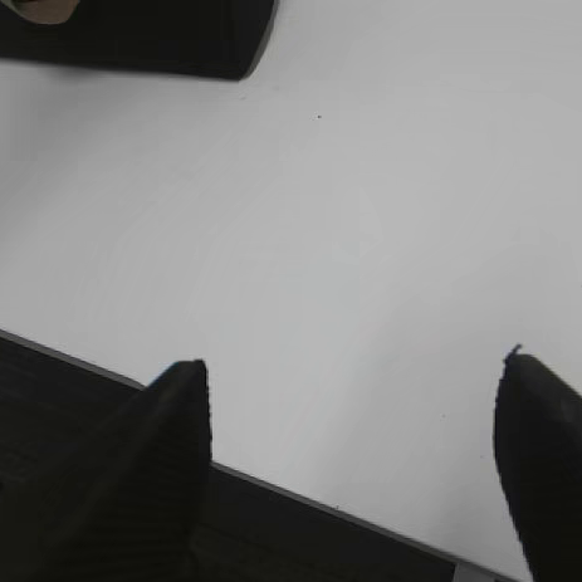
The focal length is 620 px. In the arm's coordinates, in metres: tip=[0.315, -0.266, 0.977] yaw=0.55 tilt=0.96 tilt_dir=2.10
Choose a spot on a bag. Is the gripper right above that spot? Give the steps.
Bag: at (145, 39)
Where the gripper would land: (335, 535)
Offset right in the picture ~ -0.121 m
Offset up in the picture ~ 0.285 m
Picture right, in the arm's axes = (cos(yaw), sin(yaw)) = (cos(0.55), sin(0.55)) = (0.853, 0.523)
Picture up, in the arm's axes = (-sin(yaw), cos(yaw)) = (-0.523, 0.853)
Move = offset right * picture right + offset up * picture up = -0.121 * (0.853, 0.523) + 0.285 * (-0.523, 0.853) = (-0.252, 0.180) m
Target = tip + move = (0.315, -0.266) + (-0.252, 0.180) = (0.063, -0.086) m
Length of the move = sqrt((-0.252)**2 + 0.180**2) = 0.310 m
Lined up (within 0.02 m)? 0.310 >= 0.02, so no
